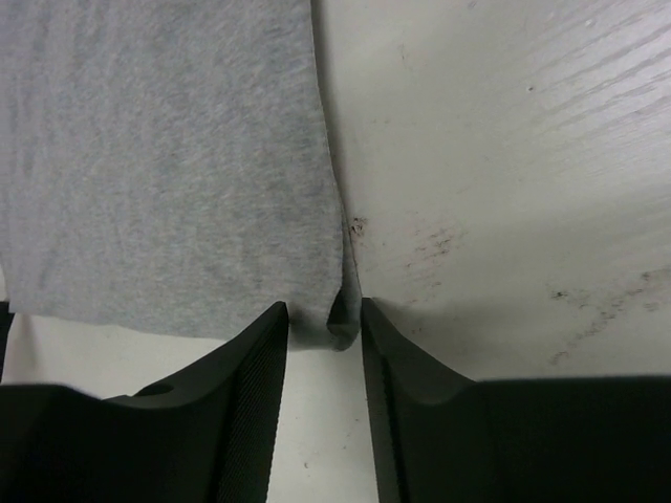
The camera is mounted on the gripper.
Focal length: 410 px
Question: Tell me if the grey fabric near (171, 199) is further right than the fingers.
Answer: No.

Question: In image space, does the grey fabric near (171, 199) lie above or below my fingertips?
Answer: Above.

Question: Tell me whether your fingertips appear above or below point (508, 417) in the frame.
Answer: Above.

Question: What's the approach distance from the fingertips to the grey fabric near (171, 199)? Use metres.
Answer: 0.081 m.

